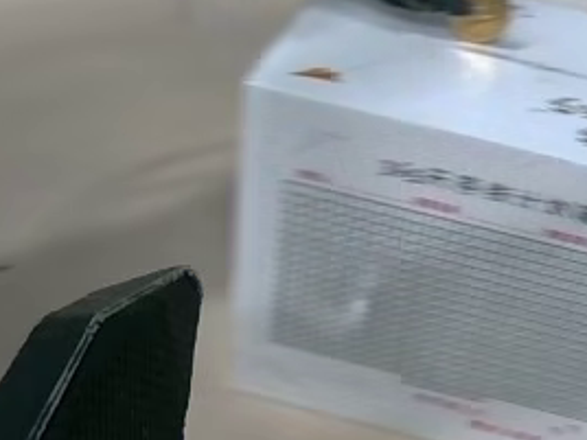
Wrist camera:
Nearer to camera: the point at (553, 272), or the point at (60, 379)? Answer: The point at (60, 379)
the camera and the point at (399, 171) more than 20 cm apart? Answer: Yes
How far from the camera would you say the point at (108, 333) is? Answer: 8.1 cm
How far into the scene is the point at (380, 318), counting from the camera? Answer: 31.7 cm
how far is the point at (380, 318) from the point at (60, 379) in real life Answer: 25.1 cm
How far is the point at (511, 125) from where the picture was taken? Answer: 27.8 cm
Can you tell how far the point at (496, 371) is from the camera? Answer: 31.6 cm
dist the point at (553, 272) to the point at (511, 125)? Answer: 5.3 cm
